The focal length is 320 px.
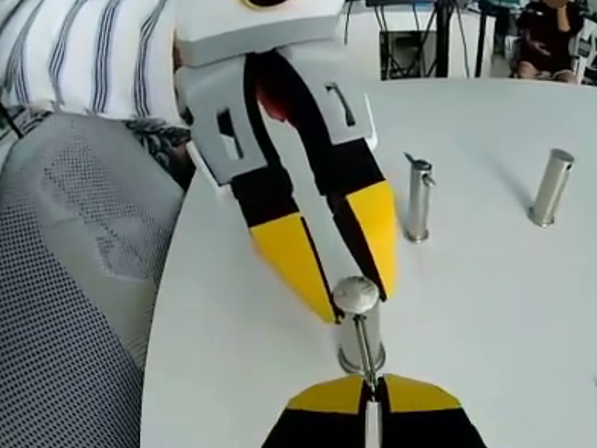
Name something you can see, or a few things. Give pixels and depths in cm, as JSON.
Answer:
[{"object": "metal pin", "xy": [355, 302], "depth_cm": 12.3}]

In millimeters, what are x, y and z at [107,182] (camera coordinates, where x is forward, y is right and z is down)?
(263, -181, -39)

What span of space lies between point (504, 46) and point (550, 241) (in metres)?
2.421

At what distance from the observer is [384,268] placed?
12.8 centimetres

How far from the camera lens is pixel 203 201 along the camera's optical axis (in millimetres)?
315

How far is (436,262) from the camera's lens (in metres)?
0.207

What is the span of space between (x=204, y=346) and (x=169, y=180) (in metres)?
0.200

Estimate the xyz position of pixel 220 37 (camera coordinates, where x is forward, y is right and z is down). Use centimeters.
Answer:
(11.7, -3.6, -7.7)

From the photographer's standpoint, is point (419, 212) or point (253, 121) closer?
point (253, 121)

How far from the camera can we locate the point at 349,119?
140mm

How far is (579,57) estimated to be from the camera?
130.9 centimetres

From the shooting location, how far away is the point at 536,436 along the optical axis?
0.105 m

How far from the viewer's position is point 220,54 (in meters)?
0.128

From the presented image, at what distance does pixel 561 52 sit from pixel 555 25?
0.190m

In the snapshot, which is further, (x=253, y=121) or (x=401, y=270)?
(x=401, y=270)

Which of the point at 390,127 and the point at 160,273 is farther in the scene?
the point at 390,127

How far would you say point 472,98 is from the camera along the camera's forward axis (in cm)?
41.7

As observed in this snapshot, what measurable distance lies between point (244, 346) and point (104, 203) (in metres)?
0.183
